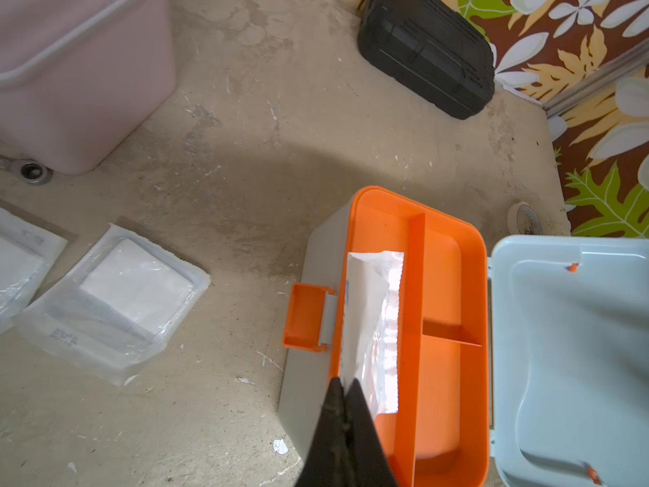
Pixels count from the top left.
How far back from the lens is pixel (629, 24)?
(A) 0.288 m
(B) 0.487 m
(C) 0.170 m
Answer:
B
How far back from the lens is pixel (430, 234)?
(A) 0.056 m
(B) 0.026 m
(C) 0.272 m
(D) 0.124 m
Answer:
C
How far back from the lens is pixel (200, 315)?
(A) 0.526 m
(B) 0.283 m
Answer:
B
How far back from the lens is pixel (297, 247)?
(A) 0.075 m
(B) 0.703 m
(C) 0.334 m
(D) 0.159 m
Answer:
C
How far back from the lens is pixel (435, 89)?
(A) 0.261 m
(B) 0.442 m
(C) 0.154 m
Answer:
B
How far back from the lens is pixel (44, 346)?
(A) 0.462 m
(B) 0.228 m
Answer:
B
